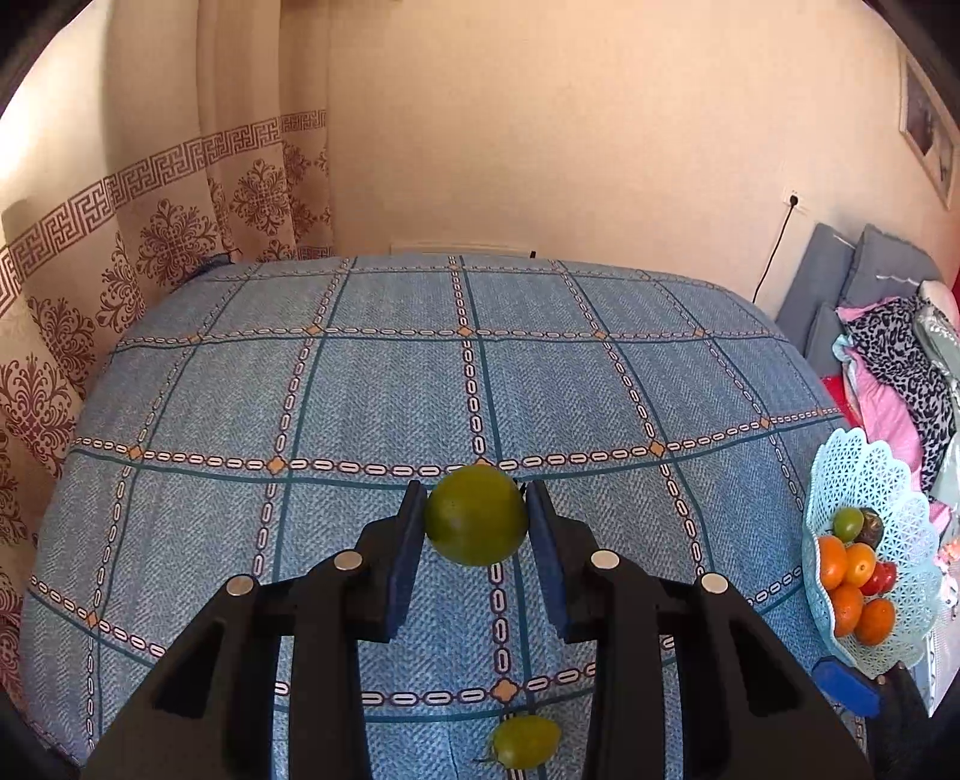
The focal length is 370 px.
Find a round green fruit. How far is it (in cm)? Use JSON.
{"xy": [474, 515], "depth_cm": 10.8}
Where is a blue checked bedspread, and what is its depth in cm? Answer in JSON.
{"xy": [268, 413], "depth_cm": 22.6}
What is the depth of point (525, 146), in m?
0.811
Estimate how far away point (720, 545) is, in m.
0.190
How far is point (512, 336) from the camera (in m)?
0.312
